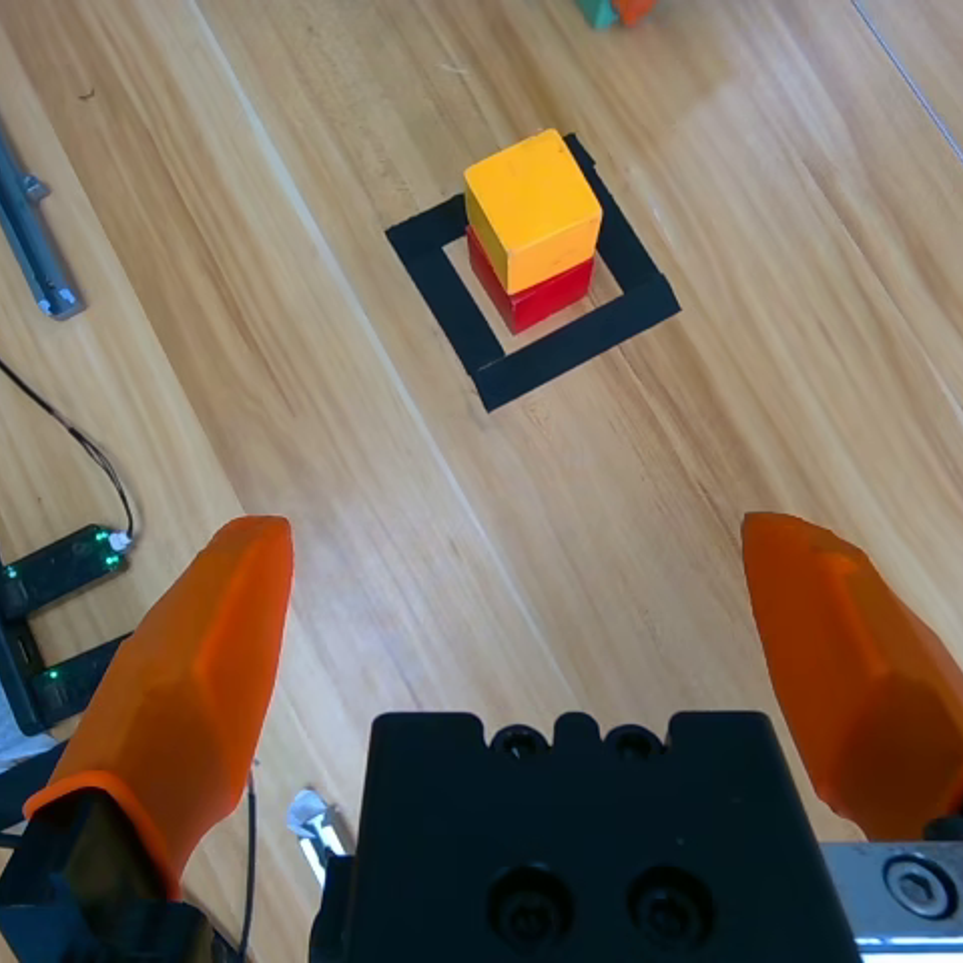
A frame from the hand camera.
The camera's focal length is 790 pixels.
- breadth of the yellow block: 46 millimeters
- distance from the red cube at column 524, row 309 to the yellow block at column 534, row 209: 56 millimeters
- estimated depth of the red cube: 345 millimeters
